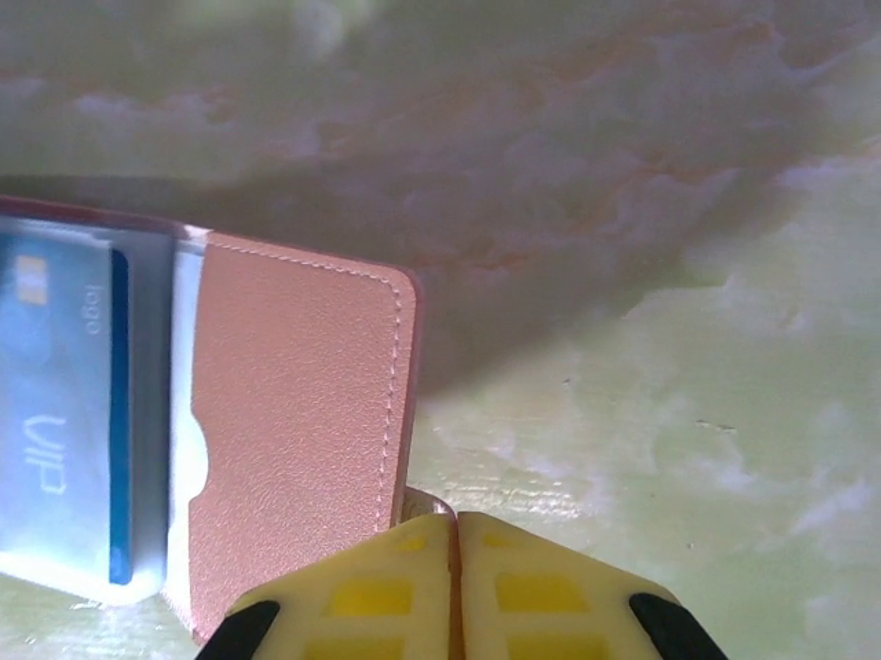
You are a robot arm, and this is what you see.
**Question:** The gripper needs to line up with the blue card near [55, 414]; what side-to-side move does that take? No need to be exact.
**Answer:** left: 10 cm

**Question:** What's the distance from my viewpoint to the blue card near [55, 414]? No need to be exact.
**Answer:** 13 cm

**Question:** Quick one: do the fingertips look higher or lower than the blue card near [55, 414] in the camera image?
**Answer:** lower

